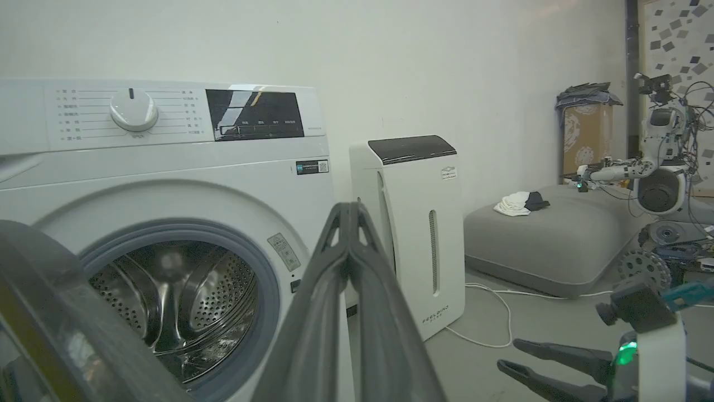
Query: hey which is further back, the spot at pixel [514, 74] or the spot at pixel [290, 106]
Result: The spot at pixel [514, 74]
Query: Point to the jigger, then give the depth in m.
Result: I can't tell, because I don't see any jigger.
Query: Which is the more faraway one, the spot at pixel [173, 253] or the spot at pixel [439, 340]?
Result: The spot at pixel [439, 340]
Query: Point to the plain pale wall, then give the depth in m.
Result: [424, 62], 1.252 m
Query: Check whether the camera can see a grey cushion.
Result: Yes
